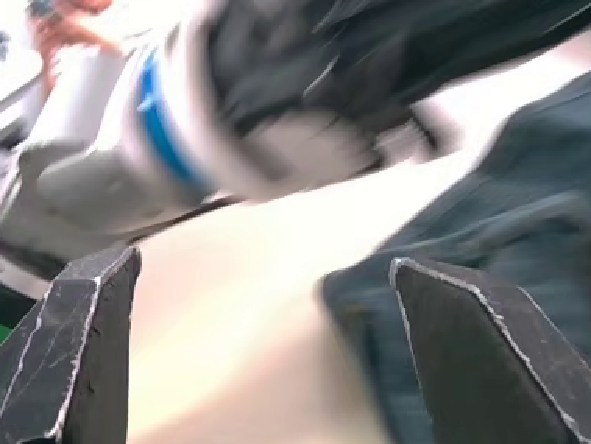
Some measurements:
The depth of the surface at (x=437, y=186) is forty-two centimetres.
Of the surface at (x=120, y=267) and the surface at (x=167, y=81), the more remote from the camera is the surface at (x=167, y=81).
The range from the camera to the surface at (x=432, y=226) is thirty-seven centimetres.
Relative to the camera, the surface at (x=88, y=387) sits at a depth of seven centimetres.
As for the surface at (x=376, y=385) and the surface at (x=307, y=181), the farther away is the surface at (x=376, y=385).
